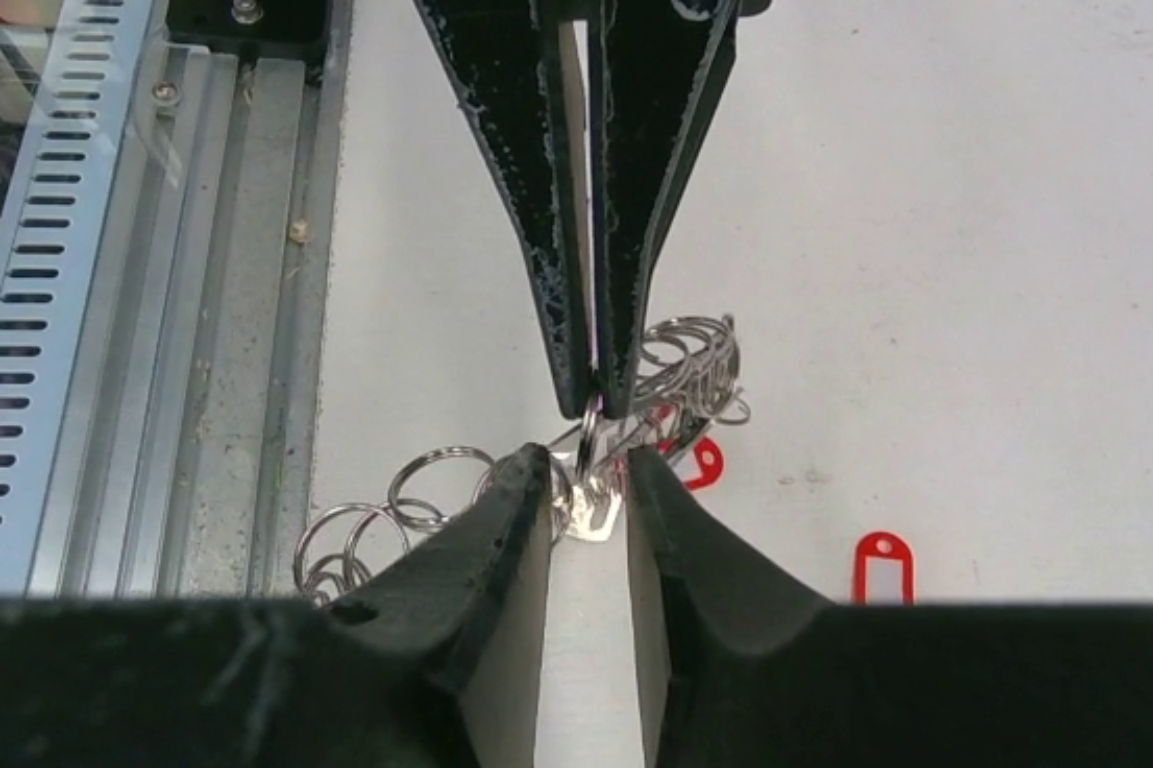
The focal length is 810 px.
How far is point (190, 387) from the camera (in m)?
0.310
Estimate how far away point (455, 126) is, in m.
0.378
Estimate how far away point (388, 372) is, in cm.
32.4
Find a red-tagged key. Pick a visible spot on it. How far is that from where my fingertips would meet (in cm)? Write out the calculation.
Where the fingertips would meet: at (589, 461), depth ≈ 14.9 cm
Red-tagged key: at (882, 558), depth ≈ 33.1 cm
Ahead = object depth − fingertip depth = 33.1 − 14.9 = 18.2 cm
Right of the fingertips ≈ 11.8 cm
Down from the fingertips ≈ 6.1 cm
Straight-line distance = √(ahead² + right² + down²) = √(18.2² + 11.8² + 6.1²) = 22.5 cm
